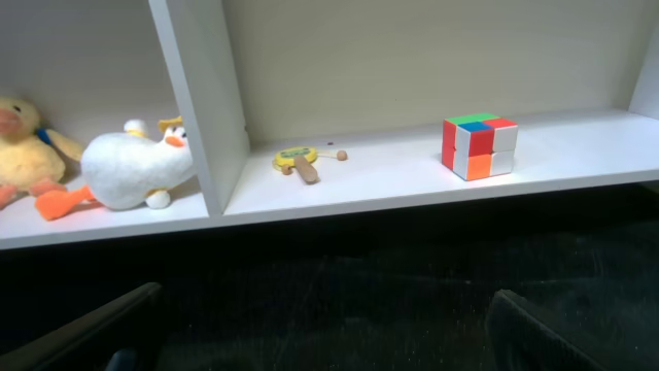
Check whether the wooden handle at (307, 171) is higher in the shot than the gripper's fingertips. Yes.
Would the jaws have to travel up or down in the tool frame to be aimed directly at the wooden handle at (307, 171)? In gripper coordinates, pointing straight at the wooden handle at (307, 171) requires the gripper to move down.
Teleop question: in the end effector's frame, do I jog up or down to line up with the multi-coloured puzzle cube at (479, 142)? To aim directly at the multi-coloured puzzle cube at (479, 142), the end effector must shift, in its own frame, down.
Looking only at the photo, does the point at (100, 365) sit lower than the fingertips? Yes.
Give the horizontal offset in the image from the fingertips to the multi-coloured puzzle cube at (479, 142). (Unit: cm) For the multi-coloured puzzle cube at (479, 142): 13.4cm to the right.
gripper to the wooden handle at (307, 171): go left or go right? Left!
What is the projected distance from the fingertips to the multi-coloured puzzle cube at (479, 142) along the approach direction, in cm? About 22.0cm, forward only.
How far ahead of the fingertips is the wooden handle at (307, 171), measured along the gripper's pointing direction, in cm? Approx. 26.0cm.
